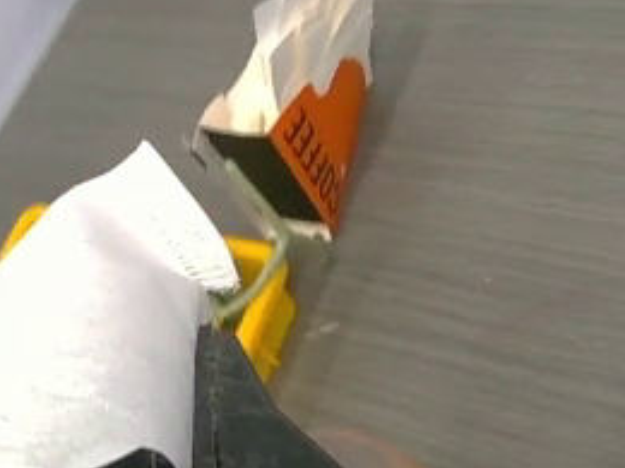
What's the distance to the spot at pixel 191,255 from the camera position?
15.9 cm

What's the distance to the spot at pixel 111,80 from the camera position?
86.1 cm

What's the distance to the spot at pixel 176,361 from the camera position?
12.5 cm

